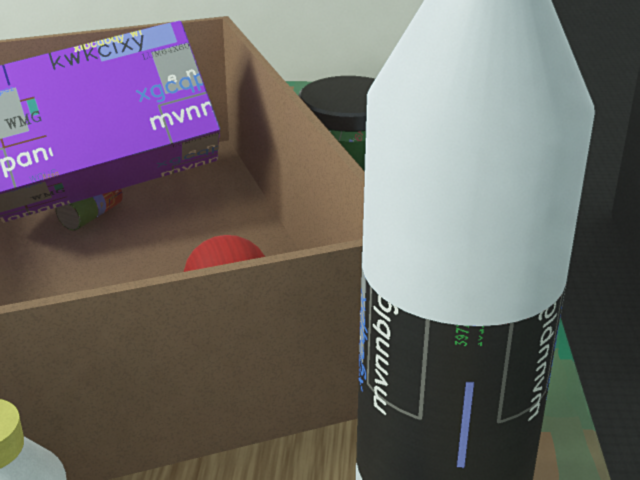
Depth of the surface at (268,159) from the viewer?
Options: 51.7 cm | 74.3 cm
74.3 cm
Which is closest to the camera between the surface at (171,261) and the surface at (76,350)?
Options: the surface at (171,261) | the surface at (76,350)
the surface at (76,350)
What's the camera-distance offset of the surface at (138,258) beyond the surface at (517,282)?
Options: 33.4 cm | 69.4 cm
33.4 cm
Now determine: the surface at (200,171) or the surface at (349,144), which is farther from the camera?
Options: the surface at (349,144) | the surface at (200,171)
the surface at (200,171)
